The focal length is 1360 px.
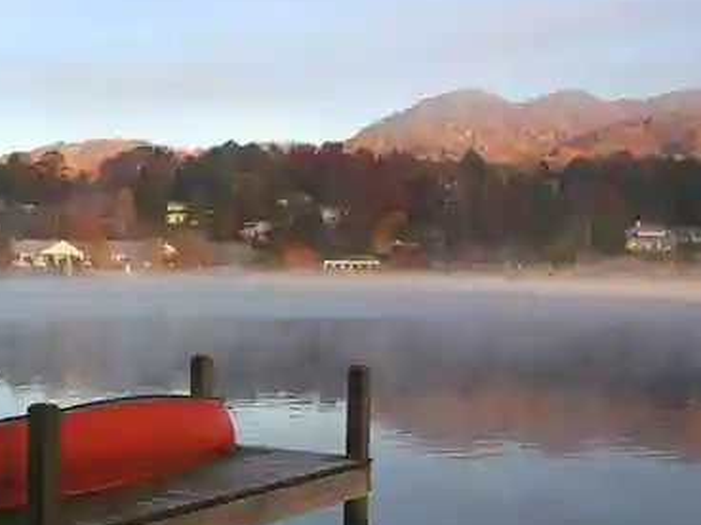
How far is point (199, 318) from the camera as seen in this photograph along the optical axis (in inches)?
1309

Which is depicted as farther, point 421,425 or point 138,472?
point 421,425

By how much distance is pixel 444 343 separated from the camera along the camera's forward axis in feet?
84.3

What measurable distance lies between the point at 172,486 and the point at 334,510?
248cm

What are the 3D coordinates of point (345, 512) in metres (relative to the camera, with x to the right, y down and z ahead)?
(-0.03, 1.56, 8.40)

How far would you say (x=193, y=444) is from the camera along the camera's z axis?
26.0 ft

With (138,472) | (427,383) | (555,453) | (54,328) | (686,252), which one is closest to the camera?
(138,472)

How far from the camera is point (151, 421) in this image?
745 cm

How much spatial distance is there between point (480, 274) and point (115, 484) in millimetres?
67752

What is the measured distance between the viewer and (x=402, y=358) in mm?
21932

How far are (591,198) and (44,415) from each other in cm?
7514

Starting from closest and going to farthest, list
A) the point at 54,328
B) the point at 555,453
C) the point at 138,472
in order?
the point at 138,472, the point at 555,453, the point at 54,328

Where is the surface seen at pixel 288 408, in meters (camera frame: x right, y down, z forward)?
(-0.68, 1.60, 14.87)

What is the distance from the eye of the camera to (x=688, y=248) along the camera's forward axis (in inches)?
2825

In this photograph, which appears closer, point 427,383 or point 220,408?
point 220,408

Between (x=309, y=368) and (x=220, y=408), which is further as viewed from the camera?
(x=309, y=368)

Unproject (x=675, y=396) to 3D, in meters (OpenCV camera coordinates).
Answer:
(4.04, 1.68, 17.22)

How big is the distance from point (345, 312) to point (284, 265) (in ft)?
138

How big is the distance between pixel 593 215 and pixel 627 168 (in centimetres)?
361

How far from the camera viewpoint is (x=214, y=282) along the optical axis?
65.5 metres

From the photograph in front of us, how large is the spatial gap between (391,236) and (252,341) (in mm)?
54878

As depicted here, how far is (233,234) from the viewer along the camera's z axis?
262 feet

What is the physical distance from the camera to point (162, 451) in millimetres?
7554
